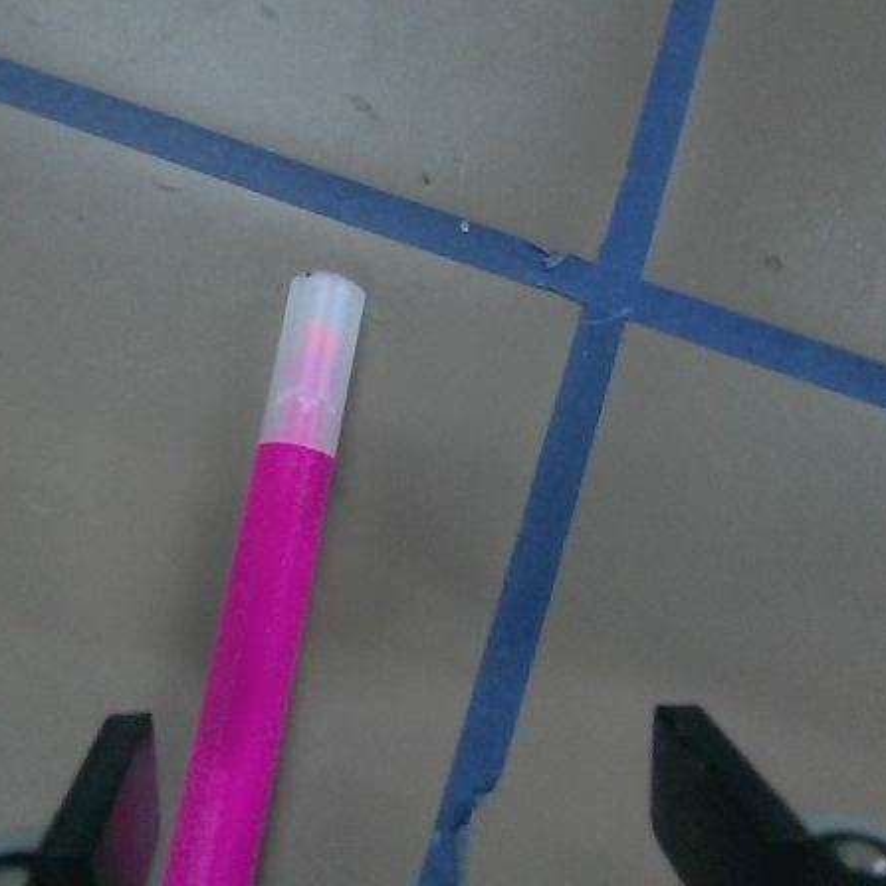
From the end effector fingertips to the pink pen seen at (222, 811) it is 34 mm.
